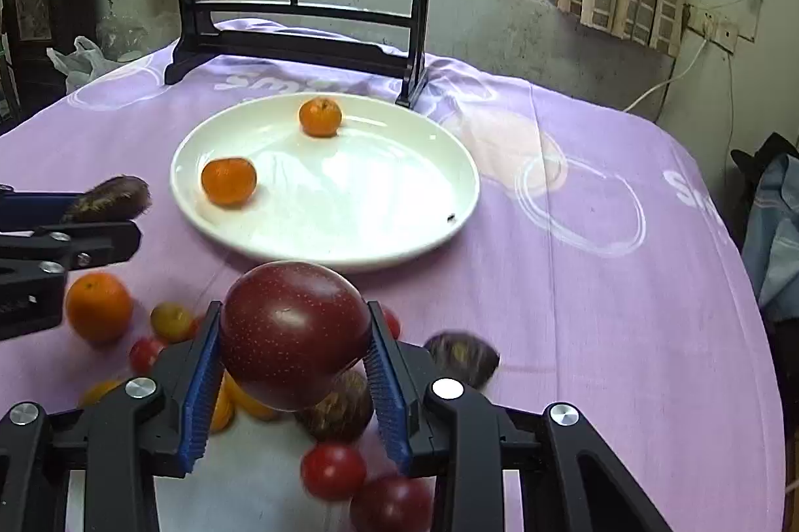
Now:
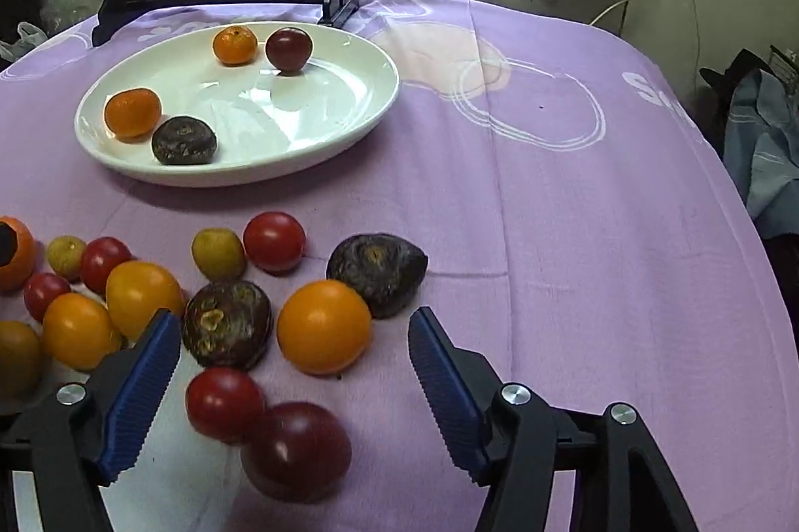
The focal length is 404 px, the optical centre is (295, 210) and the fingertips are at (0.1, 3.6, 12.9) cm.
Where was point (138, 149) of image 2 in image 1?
[233, 218]
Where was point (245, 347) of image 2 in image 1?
[353, 427]
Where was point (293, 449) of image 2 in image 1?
[401, 511]
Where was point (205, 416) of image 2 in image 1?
[320, 484]
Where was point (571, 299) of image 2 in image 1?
[604, 394]
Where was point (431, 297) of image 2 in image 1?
[495, 387]
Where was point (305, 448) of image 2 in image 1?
[409, 509]
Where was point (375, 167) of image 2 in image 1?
[453, 264]
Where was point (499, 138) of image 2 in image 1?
[557, 241]
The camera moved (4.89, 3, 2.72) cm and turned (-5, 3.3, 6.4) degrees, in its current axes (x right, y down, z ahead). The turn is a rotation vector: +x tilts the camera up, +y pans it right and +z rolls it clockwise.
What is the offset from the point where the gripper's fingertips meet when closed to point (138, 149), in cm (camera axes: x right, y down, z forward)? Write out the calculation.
Match in image 1: (233, 218)
Lens distortion: too large to triangulate
Estimated depth ~ 27.6 cm
Right of the camera ~ -11.5 cm
Down from the camera ~ -4.4 cm
From the fingertips = (right, down, depth) - fingertips = (-11.5, -4.4, 27.6) - (0.1, 3.6, 12.9) = (-11.6, -8.0, 14.7) cm
If I closed now, would that point be between the fingertips? no
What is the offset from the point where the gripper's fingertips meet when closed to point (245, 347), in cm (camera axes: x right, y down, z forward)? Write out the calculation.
Match in image 1: (353, 427)
Lens distortion: too large to triangulate
Estimated depth ~ 15.5 cm
Right of the camera ~ -2.0 cm
Down from the camera ~ 5.5 cm
From the fingertips = (right, down, depth) - fingertips = (-2.0, 5.5, 15.5) - (0.1, 3.6, 12.9) = (-2.1, 1.9, 2.6) cm
If I closed now, would that point be between the fingertips? no
